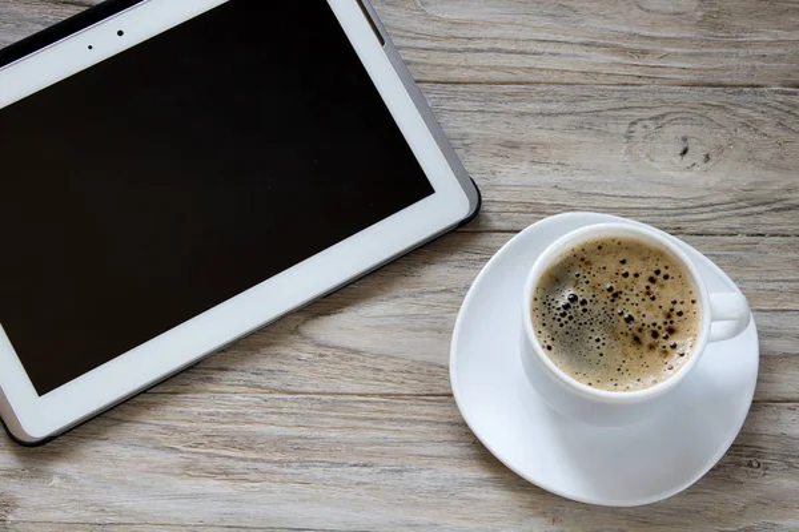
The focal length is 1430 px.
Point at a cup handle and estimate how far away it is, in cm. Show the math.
Pixel: (727, 315)
Edge pixels: (719, 341), (735, 293)
Apparent span = √((735 - 719)² + (341 - 293)²) = 51 px
Physical span ≈ 2.3 cm
Distance = focal length × physical span / apparent span = 1430 × 2.3 / 51 = 64.5 cm
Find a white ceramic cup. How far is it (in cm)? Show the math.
Pixel: (622, 402)
Edge pixels: (534, 386), (737, 293)
Apparent span = √((737 - 534)² + (386 - 293)²) = 223 px
Physical span ≈ 10.2 cm
Distance = focal length × physical span / apparent span = 1430 × 10.2 / 223 = 65.4 cm
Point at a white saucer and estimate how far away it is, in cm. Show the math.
Pixel: (573, 442)
Edge pixels: (453, 335), (725, 452)
Apparent span = √((725 - 453)² + (452 - 335)²) = 296 px
Physical span ≈ 14.4 cm
Distance = focal length × physical span / apparent span = 1430 × 14.4 / 296 = 69.6 cm
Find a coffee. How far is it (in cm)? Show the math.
Pixel: (617, 314)
Edge pixels: (533, 299), (698, 327)
Apparent span = √((698 - 533)² + (327 - 299)²) = 167 px
Physical span ≈ 7.8 cm
Distance = focal length × physical span / apparent span = 1430 × 7.8 / 167 = 66.8 cm
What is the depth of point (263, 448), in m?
0.725
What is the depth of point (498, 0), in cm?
77.0
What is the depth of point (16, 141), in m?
0.728
